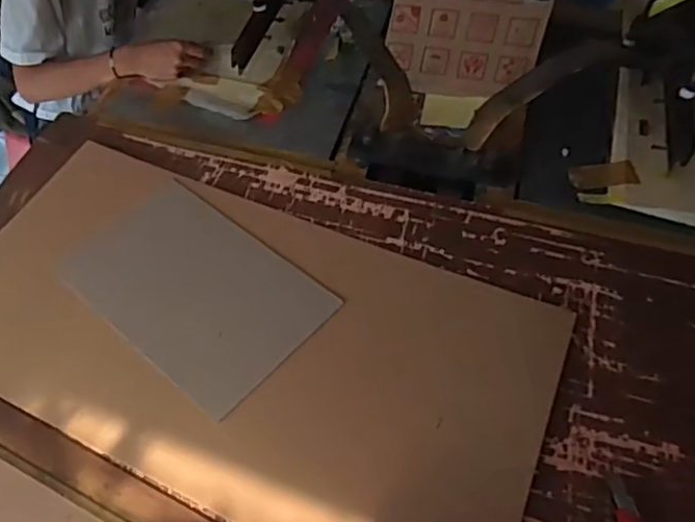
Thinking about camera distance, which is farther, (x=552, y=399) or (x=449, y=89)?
(x=449, y=89)

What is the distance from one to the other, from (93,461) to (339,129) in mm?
671

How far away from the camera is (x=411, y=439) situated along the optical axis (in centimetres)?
75.1

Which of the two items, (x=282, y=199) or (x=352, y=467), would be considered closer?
(x=352, y=467)

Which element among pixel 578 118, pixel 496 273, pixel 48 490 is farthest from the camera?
pixel 578 118

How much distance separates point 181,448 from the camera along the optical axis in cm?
71.0

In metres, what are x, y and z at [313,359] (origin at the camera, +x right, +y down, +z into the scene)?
(-0.046, 0.123, 0.791)

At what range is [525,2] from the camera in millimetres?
1121

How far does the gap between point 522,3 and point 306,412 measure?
773 mm

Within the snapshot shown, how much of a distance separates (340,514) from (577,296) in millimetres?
444

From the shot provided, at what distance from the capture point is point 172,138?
3.541 feet

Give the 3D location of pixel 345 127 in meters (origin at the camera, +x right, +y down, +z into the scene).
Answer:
(-0.010, -0.225, 1.111)

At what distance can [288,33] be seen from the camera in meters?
1.255

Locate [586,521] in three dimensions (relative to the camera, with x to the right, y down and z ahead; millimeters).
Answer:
(244, 276, 722)

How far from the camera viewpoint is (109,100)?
1145 millimetres

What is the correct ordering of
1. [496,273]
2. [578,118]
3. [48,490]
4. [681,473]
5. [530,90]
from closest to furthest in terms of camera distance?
[48,490], [681,473], [496,273], [530,90], [578,118]

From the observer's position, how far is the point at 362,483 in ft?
2.338

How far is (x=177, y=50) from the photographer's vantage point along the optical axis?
3.733 feet

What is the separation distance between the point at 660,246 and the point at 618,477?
1.186 ft

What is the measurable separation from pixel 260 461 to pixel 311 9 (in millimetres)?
895

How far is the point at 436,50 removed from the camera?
1.178 meters

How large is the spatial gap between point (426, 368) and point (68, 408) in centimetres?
43.8

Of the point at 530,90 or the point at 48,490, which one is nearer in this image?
the point at 48,490
